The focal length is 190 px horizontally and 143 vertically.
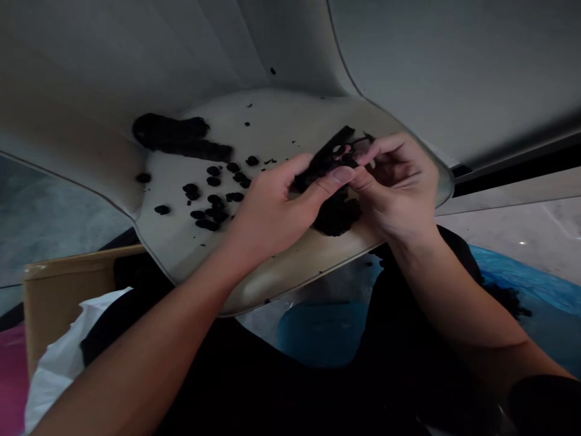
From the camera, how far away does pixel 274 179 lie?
0.467ft

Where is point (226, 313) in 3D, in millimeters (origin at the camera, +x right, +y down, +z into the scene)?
(-89, 176, 265)

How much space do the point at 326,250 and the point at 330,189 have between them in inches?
5.70

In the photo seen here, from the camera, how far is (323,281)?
0.681 meters

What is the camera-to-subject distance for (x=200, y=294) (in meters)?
0.143

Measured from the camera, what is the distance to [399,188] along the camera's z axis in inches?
6.45

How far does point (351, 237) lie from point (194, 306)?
0.202m

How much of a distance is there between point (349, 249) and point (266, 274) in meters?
0.126

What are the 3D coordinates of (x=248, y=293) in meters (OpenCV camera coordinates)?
(-0.058, 0.139, 0.266)

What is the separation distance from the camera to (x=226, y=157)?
30.1cm

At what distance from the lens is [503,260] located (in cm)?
47.2

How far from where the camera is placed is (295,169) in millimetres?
151

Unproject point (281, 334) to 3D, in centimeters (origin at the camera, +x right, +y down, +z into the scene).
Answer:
(-3.0, 52.3, 64.3)

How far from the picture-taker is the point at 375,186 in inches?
6.30

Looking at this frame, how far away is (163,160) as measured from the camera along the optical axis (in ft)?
1.032

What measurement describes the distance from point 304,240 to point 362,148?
16.7cm
